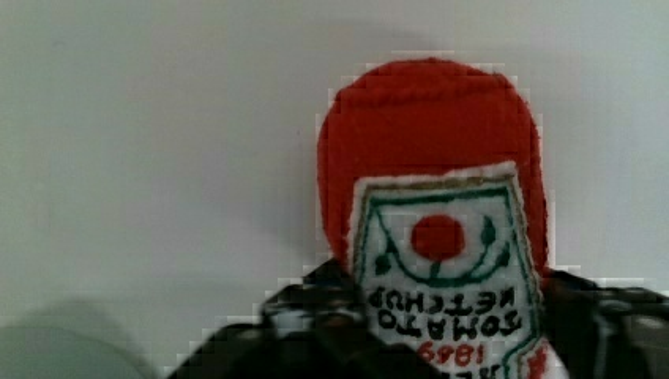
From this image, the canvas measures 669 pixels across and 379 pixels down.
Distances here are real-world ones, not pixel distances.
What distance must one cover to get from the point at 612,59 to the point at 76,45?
178mm

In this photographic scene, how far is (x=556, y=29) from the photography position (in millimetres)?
166

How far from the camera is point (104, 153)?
161mm

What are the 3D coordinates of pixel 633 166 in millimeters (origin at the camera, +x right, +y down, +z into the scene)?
(100, -6, 168)

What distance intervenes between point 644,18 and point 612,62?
18mm

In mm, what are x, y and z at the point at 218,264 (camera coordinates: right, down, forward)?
(-43, 28, 170)

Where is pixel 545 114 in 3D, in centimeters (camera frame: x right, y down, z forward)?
(7.0, -2.4, 16.8)

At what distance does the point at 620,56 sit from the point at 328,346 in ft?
0.464

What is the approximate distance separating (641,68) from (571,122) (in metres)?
0.030

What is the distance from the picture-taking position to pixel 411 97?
14.2cm

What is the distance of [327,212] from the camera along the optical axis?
14.8cm

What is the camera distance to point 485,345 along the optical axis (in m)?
0.137

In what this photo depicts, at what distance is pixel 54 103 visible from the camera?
0.519 ft

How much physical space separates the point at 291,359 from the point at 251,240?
7.1 cm

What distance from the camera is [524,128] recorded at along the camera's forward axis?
14.6cm

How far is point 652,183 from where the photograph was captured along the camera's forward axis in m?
0.168

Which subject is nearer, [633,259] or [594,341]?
[594,341]

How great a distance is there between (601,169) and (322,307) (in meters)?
0.111

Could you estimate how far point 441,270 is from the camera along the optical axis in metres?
0.137
